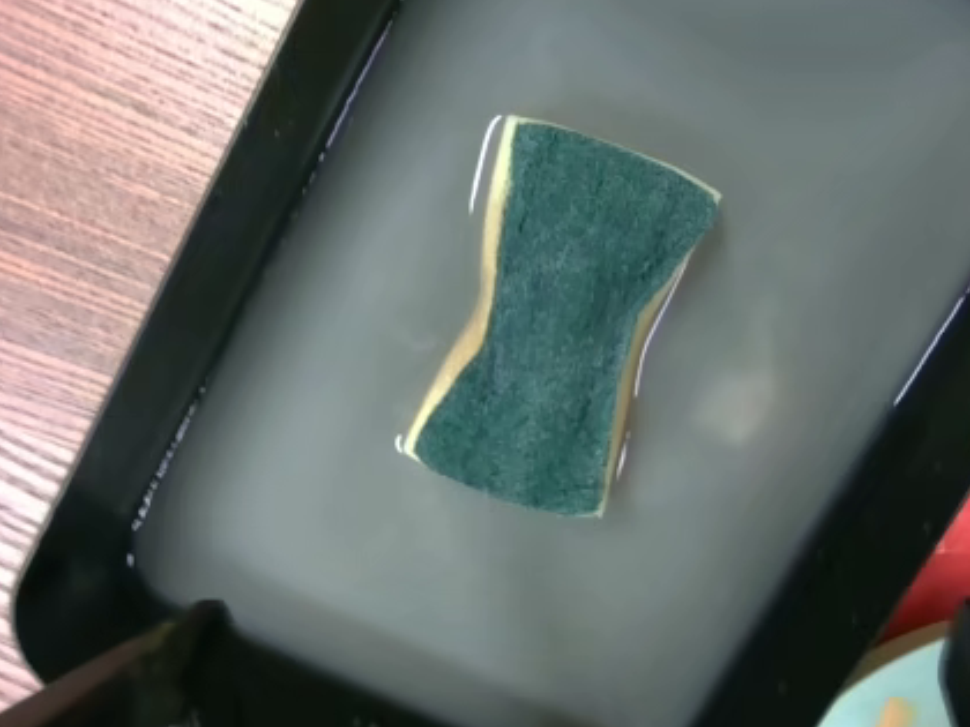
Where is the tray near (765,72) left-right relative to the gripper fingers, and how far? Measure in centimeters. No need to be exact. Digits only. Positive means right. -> +5
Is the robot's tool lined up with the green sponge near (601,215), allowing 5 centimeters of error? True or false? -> true
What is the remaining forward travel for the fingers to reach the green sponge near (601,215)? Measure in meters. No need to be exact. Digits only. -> 0.10
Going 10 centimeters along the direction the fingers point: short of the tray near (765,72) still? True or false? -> true
